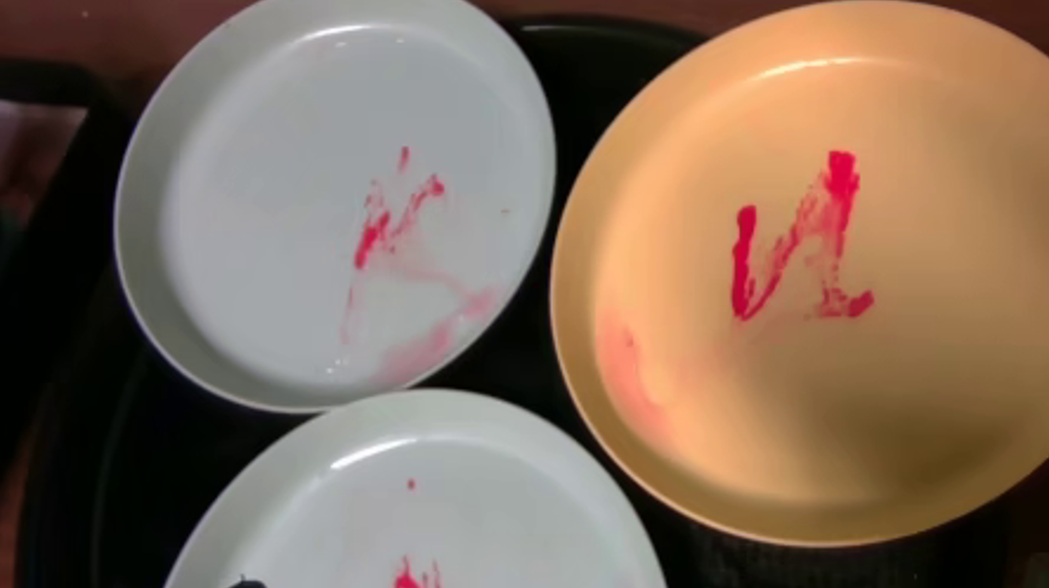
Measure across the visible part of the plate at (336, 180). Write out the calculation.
Actual size ≈ 18.3 cm
Opposite edges: (116, 250), (551, 132)
Apparent size = √((551 - 116)² + (250 - 132)²) = 451 px
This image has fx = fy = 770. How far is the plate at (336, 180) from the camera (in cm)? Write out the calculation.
Distance from the camera = focal length × actual size / apparent size = 770 × 18.3 / 451 = 31.2 cm
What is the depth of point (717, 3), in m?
0.341
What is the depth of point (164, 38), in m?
0.413
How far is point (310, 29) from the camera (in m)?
0.331
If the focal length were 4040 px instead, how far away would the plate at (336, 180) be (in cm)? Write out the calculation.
Distance from the camera = focal length × actual size / apparent size = 4040 × 18.3 / 451 = 163.9 cm
